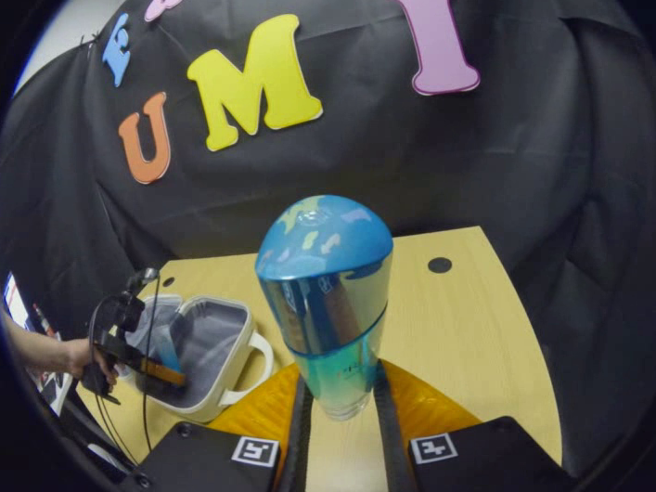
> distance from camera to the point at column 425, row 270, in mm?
About 664mm.
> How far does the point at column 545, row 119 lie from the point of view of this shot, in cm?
About 54.8cm.
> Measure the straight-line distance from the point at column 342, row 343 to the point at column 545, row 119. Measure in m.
About 0.803m.
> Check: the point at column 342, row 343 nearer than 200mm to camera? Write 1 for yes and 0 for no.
1
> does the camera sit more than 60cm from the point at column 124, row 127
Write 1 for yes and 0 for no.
1
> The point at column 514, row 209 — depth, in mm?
About 708mm.
